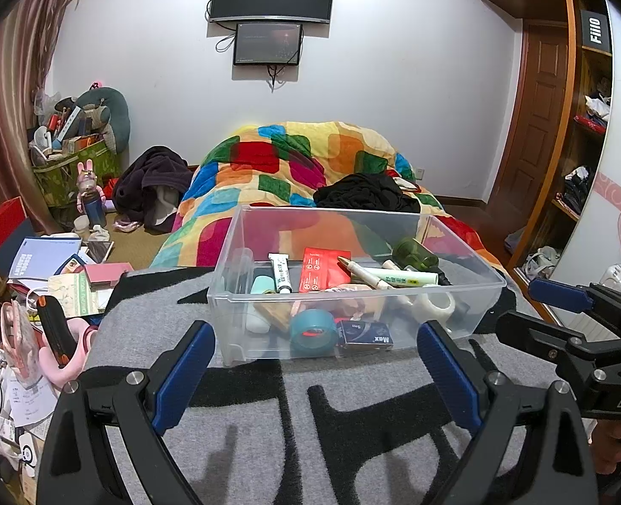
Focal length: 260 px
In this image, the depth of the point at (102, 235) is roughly 71.9 cm.
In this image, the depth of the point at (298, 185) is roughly 79.4 cm.
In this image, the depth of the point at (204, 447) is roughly 12.8 cm.
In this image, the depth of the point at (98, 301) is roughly 47.2 cm.
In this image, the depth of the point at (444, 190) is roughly 209.8 cm.
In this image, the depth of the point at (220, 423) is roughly 14.6 cm.
